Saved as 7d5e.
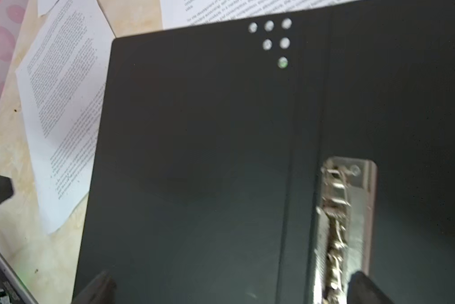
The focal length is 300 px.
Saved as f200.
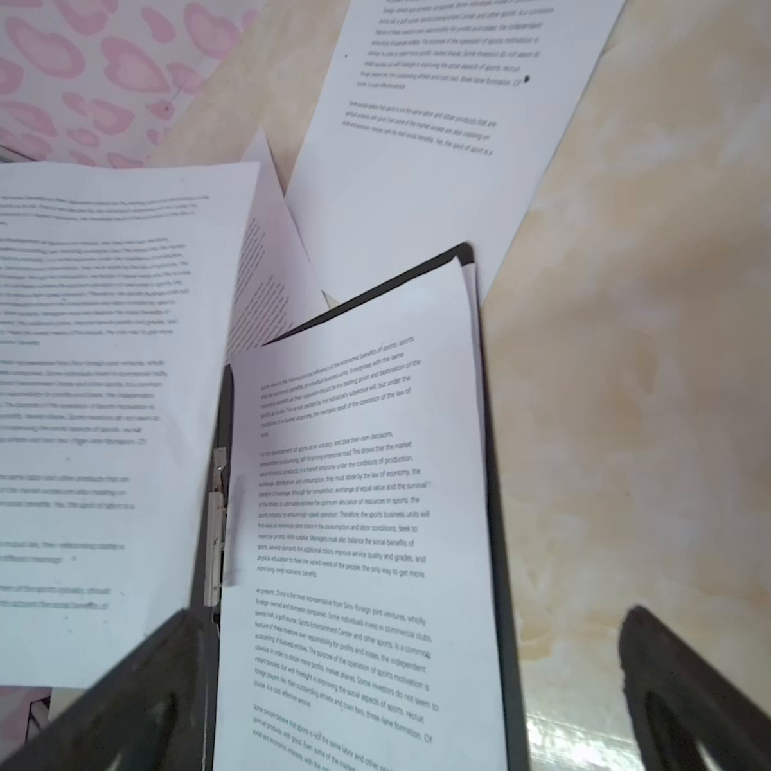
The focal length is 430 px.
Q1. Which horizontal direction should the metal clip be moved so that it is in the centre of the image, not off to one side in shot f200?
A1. right

